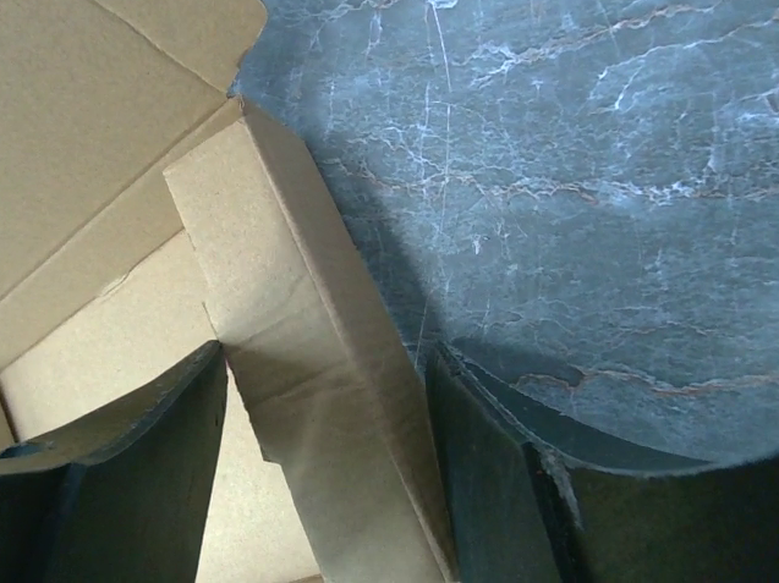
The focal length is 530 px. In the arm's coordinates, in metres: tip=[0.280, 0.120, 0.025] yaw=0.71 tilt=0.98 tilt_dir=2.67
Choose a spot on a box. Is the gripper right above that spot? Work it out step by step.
Box: pixel (80, 221)
Going straight down, the gripper lands at: (325, 350)
Gap right in the picture ≈ -0.078 m
Gap up in the picture ≈ 0.039 m
Picture right, in the arm's axes = (cos(yaw), sin(yaw)) = (cos(0.71), sin(0.71)) = (0.758, 0.652)
Picture up, in the arm's axes = (-sin(yaw), cos(yaw)) = (-0.652, 0.758)
Move = gap right × picture right + gap up × picture up = -0.078 × (0.758, 0.652) + 0.039 × (-0.652, 0.758) = (-0.085, -0.021) m
Goal = tip + move = (0.280, 0.120) + (-0.085, -0.021) = (0.195, 0.099) m
Distance to move = √((-0.085)² + (-0.021)²) = 0.088 m
Lined up (within 0.02 m)? 0.088 ≥ 0.02, so no
